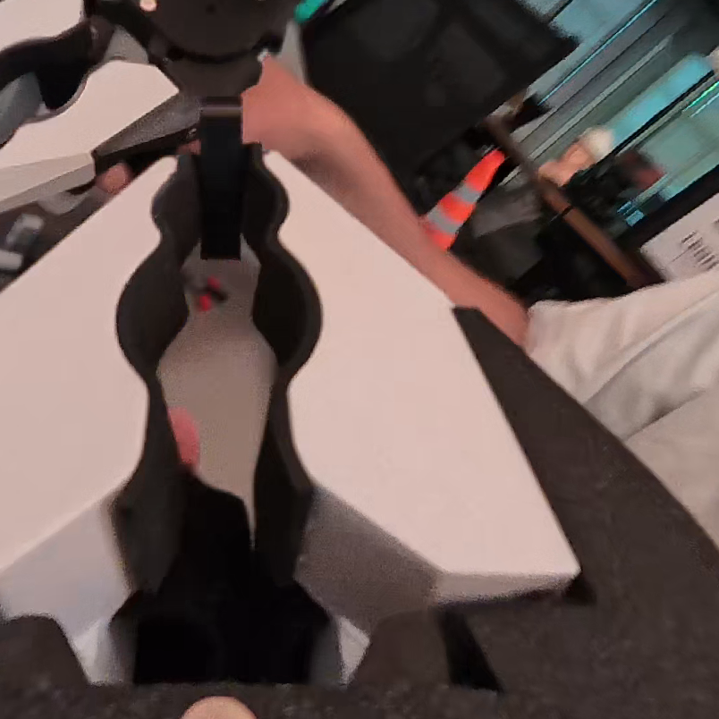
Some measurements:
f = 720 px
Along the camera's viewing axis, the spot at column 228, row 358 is 38 cm out.
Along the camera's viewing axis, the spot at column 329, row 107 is 33 cm out.
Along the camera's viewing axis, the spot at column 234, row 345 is 39 cm out.
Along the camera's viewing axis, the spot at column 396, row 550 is 7 cm out.
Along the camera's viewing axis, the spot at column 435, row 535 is 7 cm out.
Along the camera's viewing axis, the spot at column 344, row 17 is 144 cm out.
